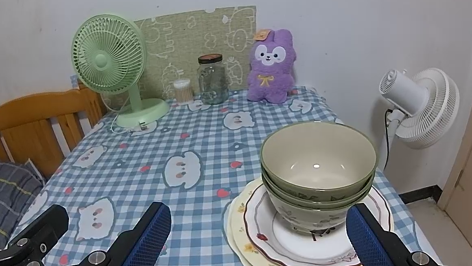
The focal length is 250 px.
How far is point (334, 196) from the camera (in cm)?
21.4
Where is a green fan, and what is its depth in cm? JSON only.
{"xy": [110, 66], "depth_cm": 51.1}
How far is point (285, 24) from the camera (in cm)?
72.3
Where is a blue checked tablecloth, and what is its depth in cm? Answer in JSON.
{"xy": [195, 184], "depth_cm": 42.0}
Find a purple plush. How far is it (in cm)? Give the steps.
Location: (270, 66)
Edge pixels: (250, 64), (293, 67)
Apparent size = √((293 - 250)² + (67 - 64)²) = 43 px
True size ≈ 12.3 cm
Depth = focal length · true size / apparent size = 250 · 12.3 / 43 = 71.5 cm
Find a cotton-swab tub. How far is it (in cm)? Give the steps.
Location: (183, 91)
Edge pixels: (180, 79), (185, 103)
Apparent size = √((185 - 180)² + (103 - 79)²) = 25 px
True size ≈ 7.5 cm
Depth = focal length · true size / apparent size = 250 · 7.5 / 25 = 75.0 cm
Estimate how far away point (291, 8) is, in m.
0.70
